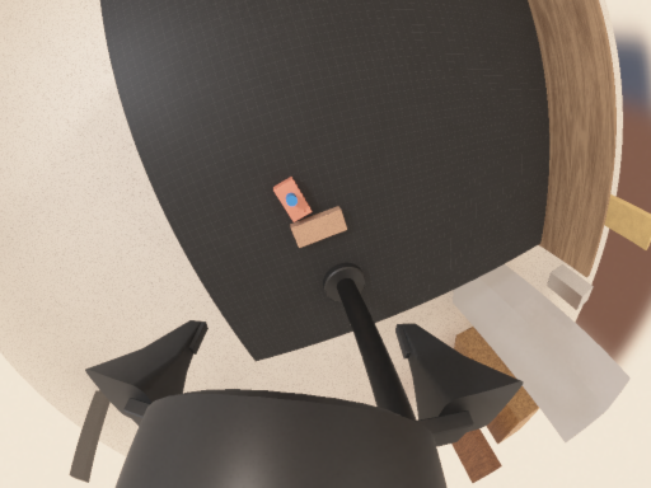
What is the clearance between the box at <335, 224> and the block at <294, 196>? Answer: around 1.0 cm
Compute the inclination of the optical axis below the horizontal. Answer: around 61 degrees
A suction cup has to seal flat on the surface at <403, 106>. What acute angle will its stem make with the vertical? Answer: around 0 degrees
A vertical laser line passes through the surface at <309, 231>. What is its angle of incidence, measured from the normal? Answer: around 0 degrees
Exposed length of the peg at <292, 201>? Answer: around 2.0 cm
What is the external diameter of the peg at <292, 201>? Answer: around 1.8 cm
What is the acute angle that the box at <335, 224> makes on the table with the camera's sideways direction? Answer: around 18 degrees
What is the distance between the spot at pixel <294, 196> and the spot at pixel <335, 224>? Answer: around 9.9 cm
